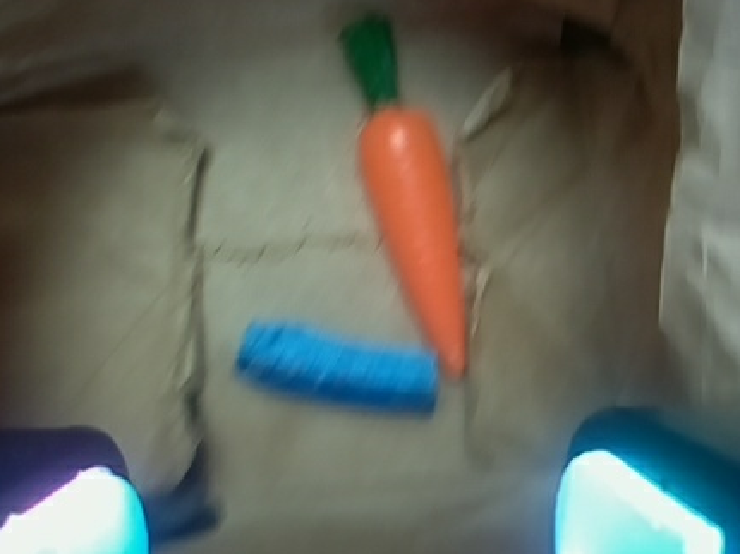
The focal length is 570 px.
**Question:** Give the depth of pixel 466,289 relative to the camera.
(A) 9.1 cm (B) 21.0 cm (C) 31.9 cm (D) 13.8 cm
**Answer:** (B)

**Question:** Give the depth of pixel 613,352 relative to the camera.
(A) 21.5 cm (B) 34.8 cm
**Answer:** (A)

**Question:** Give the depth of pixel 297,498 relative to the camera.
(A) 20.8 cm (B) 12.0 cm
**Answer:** (A)

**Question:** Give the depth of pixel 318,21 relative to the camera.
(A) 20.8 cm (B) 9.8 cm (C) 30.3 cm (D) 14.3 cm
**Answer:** (A)

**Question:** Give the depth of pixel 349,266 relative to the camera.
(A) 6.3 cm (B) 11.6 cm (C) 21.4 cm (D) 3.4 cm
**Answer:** (C)

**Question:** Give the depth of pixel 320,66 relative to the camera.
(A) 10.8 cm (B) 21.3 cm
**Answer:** (B)

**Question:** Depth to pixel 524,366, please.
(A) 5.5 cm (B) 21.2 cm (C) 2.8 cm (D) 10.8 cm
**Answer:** (B)

